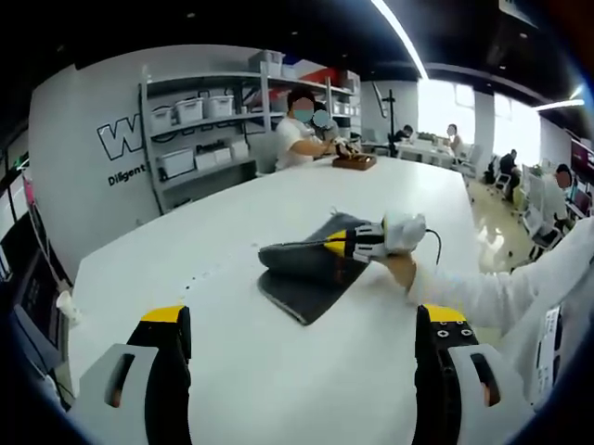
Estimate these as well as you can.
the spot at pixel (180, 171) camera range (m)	1.9
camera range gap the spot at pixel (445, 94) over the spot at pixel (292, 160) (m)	2.1
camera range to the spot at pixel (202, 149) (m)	2.4
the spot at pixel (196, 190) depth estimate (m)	2.4
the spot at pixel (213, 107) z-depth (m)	1.7
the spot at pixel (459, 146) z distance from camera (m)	3.2
